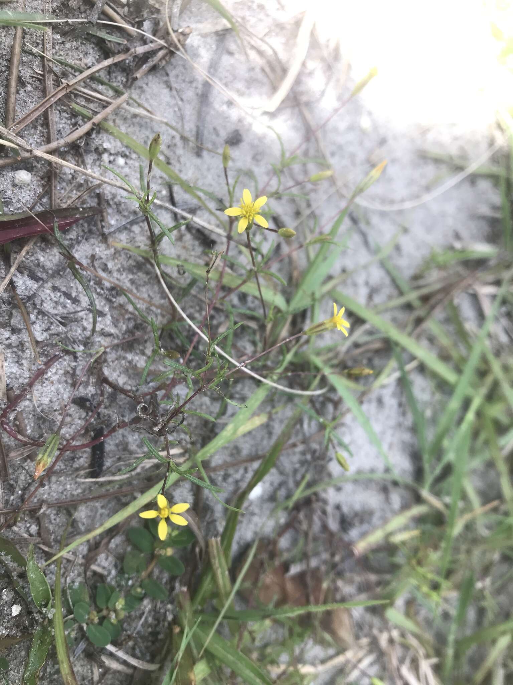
Prompt: How much is the width of the small green leaf located at [37, 582] in centimeters?
Response: 0.4 centimeters

Prompt: Sanity check: how long is the seed pod located at [46, 455] really in centimeters?
Response: 1.2 centimeters

Prompt: What's the distance between the narrow green leaf located at [202, 454] and the yellow flower located at [166, 514] in centimeters?
Response: 2.2 centimeters

Prompt: I need the width of the yellow flower located at [166, 514]. Answer in centimeters.
Response: 1.1 centimeters

Prompt: depth from camera for the brown dried stalk located at [77, 81]
Answer in centimeters.
Response: 14.4 centimeters

